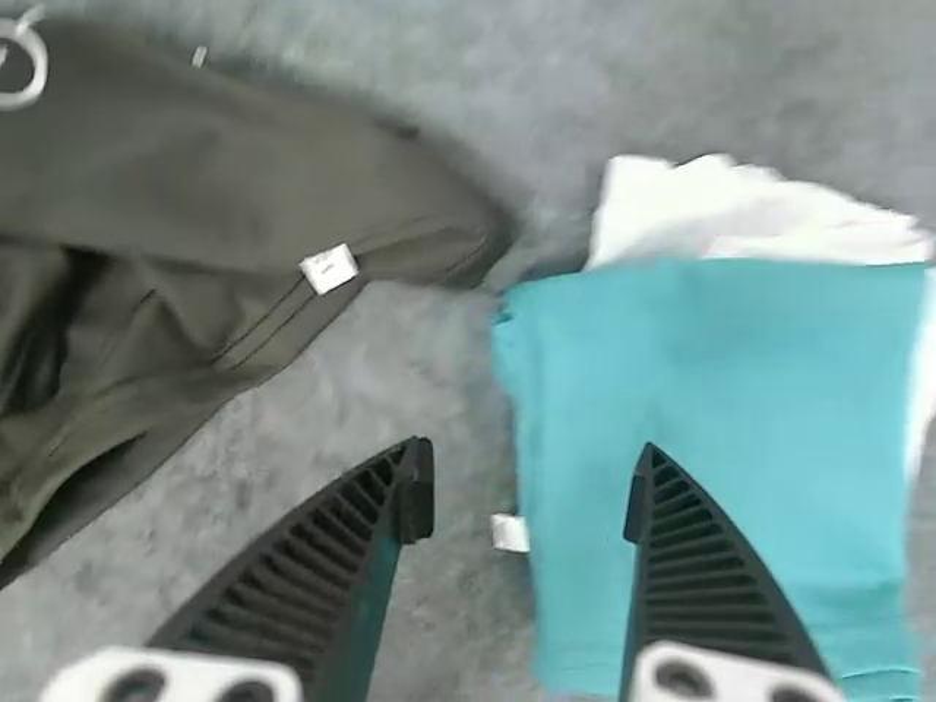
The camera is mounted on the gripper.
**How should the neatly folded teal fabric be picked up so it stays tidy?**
Gently, keeping the folds together

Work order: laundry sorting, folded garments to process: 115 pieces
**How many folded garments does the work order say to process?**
115 pieces

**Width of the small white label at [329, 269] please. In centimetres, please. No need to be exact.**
~2cm

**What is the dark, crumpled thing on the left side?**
It is a dark olive-brown piece of fabric, probably a garment, with stitched seams and a small white tag.

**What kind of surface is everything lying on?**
A mottled grey surface

